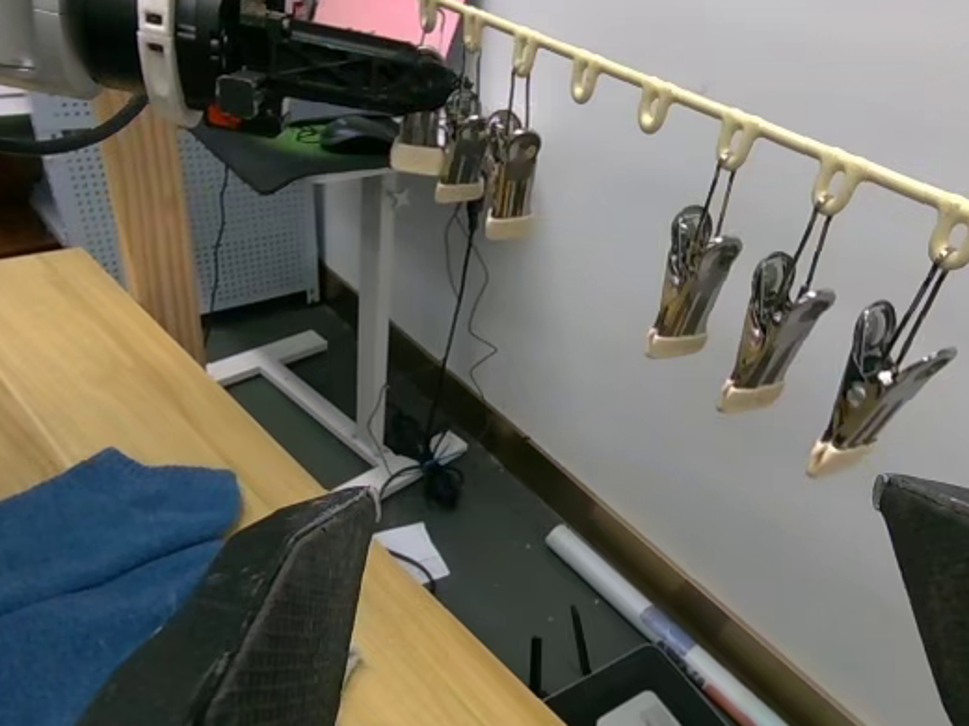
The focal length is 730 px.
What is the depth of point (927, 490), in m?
0.09
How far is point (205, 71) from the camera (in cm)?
26.4
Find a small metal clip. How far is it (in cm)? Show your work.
Position in the image: (875, 388)
Opposite edges: (851, 349), (908, 400)
Size in the image = sqrt((908 - 851)**2 + (400 - 349)**2) = 76 px
Real size ~ 2.4 cm
Depth = focal length * real size / size in the image = 730 * 2.4 / 76 = 23.1 cm
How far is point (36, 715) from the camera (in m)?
0.28
